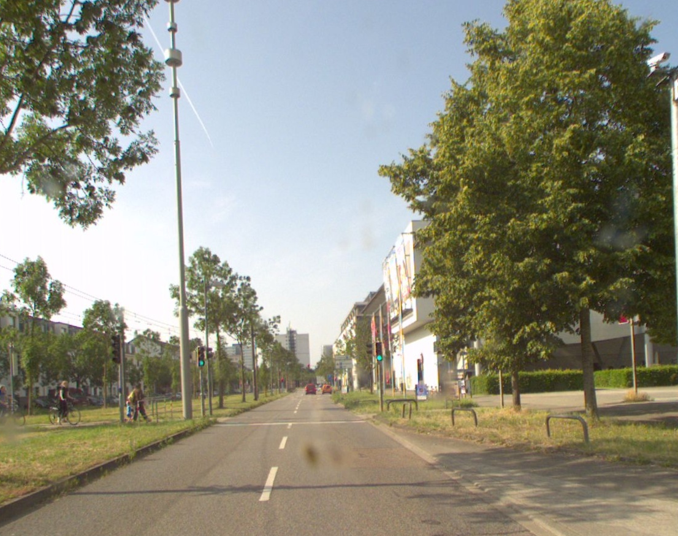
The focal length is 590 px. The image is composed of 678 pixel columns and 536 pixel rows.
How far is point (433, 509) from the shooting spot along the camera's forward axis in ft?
22.1

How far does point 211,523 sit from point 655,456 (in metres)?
6.88

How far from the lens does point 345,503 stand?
707 centimetres

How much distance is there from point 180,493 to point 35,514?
1846mm

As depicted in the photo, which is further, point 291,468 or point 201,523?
point 291,468

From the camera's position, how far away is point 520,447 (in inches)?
457

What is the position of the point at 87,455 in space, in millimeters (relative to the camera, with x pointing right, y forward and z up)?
(-5098, 11426, -3717)

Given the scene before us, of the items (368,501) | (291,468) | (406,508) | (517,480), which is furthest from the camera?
(291,468)

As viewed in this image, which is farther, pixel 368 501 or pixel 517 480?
pixel 517 480

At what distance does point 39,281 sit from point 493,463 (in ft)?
105

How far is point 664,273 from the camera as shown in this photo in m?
13.6

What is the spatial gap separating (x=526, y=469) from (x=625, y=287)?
612cm

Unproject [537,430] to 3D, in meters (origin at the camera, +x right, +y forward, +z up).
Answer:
(4.56, 13.35, -3.70)

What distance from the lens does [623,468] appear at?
8548mm

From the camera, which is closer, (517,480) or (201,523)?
(201,523)

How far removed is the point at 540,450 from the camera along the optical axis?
10855mm

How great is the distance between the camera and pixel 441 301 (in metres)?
18.3

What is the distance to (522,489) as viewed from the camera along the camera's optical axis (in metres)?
7.54

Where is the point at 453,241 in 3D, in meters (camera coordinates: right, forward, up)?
(2.71, 14.50, 0.52)

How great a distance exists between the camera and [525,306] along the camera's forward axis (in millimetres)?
13932

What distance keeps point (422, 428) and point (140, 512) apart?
10.4m

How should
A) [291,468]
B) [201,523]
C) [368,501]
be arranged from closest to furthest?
[201,523]
[368,501]
[291,468]

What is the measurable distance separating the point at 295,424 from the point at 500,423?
812cm
